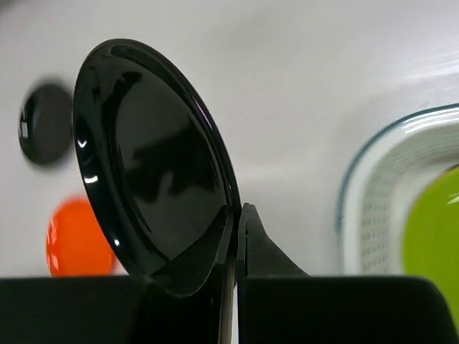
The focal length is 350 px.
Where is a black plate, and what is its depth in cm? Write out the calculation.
Location: (44, 126)
Opposite edges: (44, 165), (46, 83)
Span in the image = √((46 − 44)² + (165 − 83)²) = 82 px
Physical span ≈ 13.6 cm
Depth = focal length × physical span ÷ span in the image = 350 × 13.6 ÷ 82 = 58.0 cm
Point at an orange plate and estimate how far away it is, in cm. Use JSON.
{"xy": [79, 250], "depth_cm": 51.9}
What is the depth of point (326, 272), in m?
0.35
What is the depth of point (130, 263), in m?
0.21
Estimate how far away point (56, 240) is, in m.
0.54
